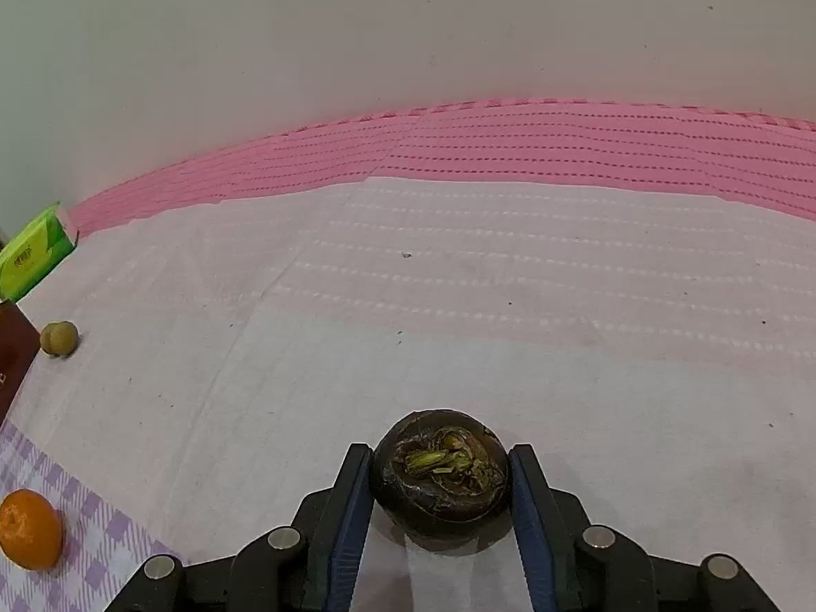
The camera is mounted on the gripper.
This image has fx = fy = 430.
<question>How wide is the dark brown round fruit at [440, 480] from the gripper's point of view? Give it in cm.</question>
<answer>Just about 4 centimeters.</answer>
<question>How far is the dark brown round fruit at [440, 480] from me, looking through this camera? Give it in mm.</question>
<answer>About 103 millimeters.</answer>
